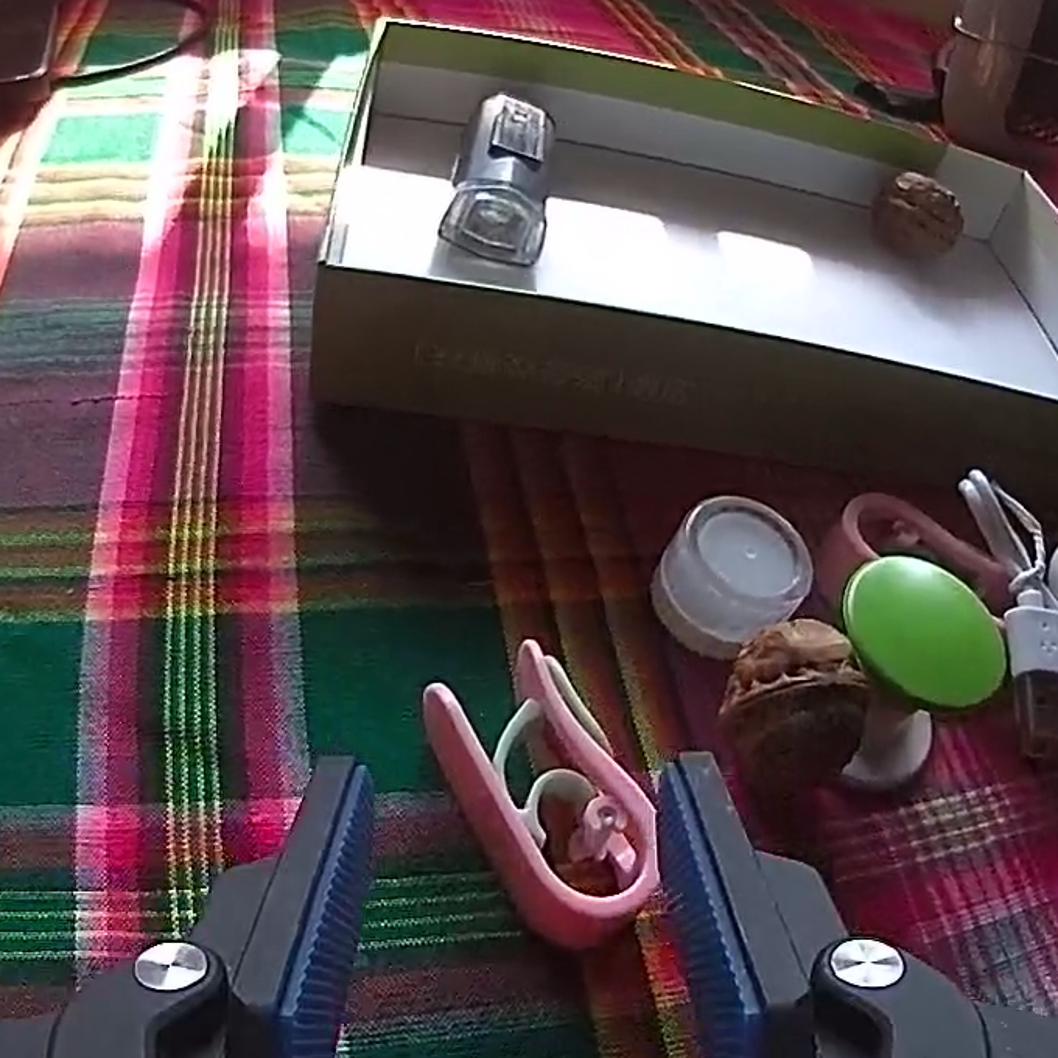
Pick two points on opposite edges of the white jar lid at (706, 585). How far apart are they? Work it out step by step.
True size ≈ 3.2 cm
Opposite edges: (659, 619), (792, 527)
Size in pixels = √((792 - 659)² + (619 - 527)²) = 162 px
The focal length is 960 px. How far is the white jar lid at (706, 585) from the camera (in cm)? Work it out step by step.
Distance from the camera = focal length × true size / size in pixels = 960 × 3.2 / 162 = 19.0 cm
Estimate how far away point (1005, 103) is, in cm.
37.8
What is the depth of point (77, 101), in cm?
28.0
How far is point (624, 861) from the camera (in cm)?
13.9
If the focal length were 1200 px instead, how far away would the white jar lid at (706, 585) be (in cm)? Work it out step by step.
Distance from the camera = focal length × true size / size in pixels = 1200 × 3.2 / 162 = 23.7 cm
